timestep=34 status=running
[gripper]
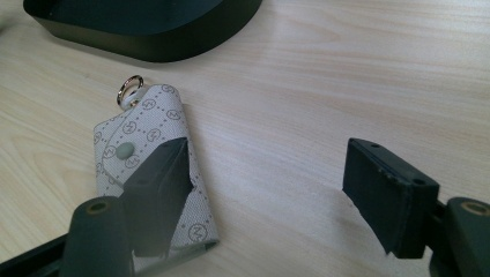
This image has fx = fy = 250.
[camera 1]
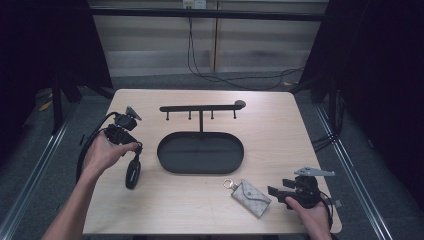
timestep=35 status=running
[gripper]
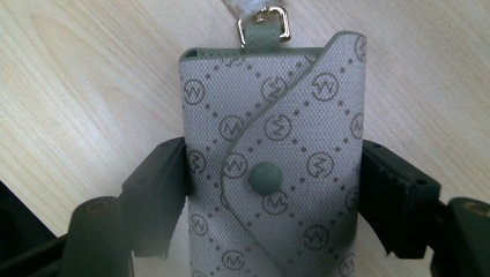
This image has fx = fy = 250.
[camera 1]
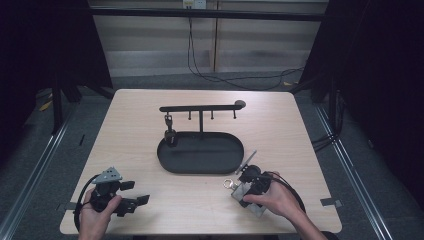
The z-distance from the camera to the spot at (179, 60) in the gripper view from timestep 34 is 21.0 centimeters.
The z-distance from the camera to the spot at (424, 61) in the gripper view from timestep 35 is 9.6 centimeters.
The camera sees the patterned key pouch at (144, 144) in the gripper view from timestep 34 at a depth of 14.2 centimeters.
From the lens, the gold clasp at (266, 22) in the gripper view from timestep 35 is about 8.5 centimeters away.
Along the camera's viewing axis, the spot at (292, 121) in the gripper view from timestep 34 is 15.5 centimeters out.
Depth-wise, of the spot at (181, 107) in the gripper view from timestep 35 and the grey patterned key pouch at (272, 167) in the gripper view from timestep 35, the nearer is the grey patterned key pouch at (272, 167) in the gripper view from timestep 35.
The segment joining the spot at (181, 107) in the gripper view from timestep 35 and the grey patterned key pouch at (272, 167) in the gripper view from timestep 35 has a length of 5.1 centimeters.
